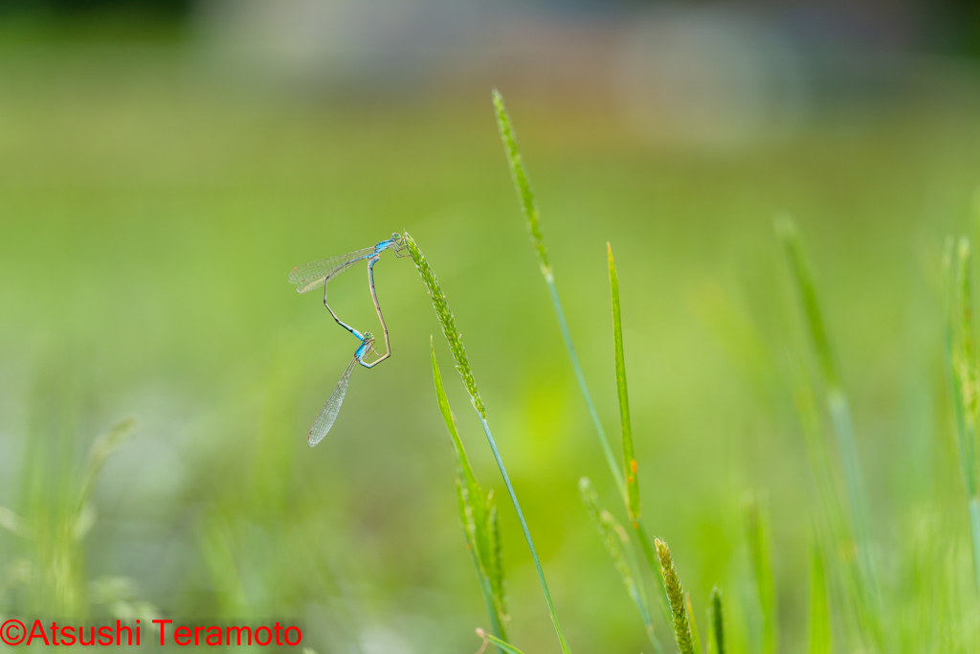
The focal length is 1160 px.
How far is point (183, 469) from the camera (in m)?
0.283
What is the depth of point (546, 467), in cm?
28.5
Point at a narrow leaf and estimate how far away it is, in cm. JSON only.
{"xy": [477, 518], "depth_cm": 16.6}
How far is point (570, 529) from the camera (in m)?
0.280
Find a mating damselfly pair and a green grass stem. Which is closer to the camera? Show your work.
Mating damselfly pair: pixel (366, 338), depth ≈ 21.1 cm
Green grass stem: pixel (564, 326), depth ≈ 17.2 cm
Compare the depths: 17.2 < 21.1
Answer: green grass stem
